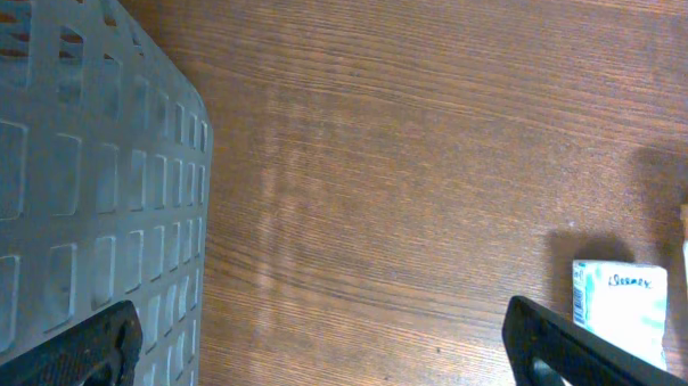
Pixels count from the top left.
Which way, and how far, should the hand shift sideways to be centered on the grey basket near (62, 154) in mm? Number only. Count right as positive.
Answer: -87
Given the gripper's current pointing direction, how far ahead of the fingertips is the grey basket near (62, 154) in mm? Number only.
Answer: 44
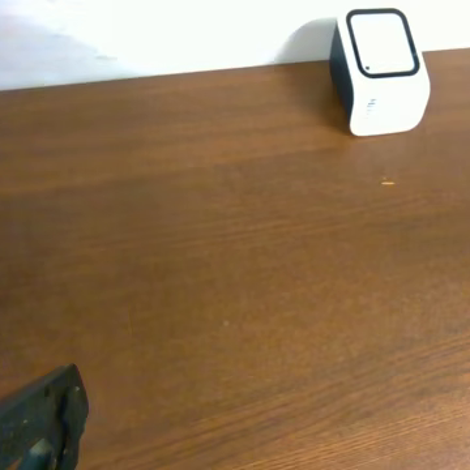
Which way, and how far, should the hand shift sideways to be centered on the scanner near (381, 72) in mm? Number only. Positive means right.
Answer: 91
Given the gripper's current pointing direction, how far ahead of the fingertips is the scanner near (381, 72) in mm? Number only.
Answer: 414
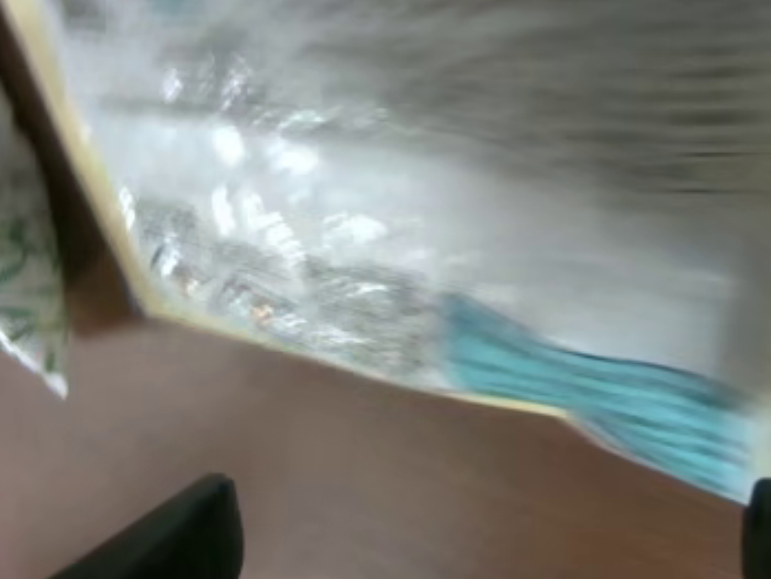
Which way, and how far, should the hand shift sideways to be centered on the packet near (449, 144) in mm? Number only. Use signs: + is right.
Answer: -9
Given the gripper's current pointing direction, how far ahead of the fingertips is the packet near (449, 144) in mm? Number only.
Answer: 86
